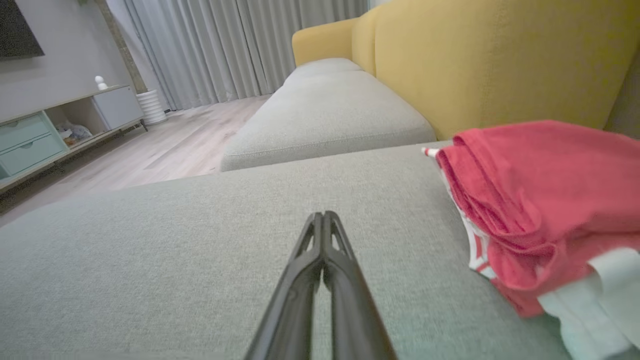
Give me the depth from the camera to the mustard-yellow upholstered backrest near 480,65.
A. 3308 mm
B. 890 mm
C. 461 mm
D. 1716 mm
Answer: C
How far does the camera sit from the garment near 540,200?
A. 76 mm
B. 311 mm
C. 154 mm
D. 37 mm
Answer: C
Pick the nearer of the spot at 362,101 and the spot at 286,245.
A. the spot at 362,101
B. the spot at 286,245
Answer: B
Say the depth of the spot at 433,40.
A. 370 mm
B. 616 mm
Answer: B
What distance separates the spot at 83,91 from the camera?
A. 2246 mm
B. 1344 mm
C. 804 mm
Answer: A
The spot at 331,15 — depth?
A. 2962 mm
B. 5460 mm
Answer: A
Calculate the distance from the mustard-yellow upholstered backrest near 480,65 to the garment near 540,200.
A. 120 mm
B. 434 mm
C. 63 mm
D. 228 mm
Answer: B
